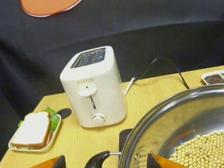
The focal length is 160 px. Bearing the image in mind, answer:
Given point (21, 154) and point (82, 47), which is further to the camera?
point (82, 47)

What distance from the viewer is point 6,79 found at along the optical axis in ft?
1.879

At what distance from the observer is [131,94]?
0.463 m

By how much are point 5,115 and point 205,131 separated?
2.400 feet

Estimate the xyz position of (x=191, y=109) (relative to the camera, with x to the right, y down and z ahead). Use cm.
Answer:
(11.4, 3.9, 20.3)

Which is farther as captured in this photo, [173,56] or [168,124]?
[173,56]

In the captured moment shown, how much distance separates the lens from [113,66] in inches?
11.86

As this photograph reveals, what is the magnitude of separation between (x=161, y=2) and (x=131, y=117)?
1.556 ft

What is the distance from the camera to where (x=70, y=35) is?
52.4 cm

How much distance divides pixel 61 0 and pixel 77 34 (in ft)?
0.518

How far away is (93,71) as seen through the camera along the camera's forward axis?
28.5cm

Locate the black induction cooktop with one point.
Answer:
[124, 138]

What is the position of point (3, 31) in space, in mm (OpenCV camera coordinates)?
(-421, -243, 479)

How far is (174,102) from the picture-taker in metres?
0.198

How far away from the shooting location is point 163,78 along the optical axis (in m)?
0.512

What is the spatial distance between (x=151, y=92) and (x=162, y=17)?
1.052ft

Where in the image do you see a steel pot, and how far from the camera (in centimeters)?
[213,109], 20.3 centimeters

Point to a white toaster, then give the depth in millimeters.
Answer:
[94, 86], 295 millimeters

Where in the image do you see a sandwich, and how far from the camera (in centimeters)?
[35, 132], 30.8 centimeters

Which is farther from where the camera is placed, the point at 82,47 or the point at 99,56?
the point at 82,47

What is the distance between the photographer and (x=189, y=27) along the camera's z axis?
20.86 inches
